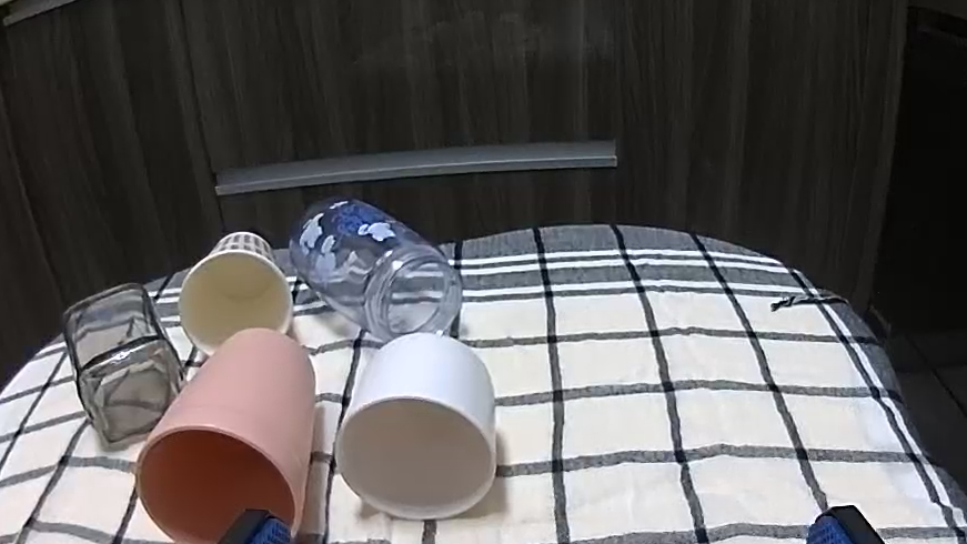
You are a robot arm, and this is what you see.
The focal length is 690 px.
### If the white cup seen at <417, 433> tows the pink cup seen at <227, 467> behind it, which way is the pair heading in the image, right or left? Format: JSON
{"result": "right"}

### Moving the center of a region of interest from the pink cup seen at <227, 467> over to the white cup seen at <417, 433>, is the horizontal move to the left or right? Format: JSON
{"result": "right"}

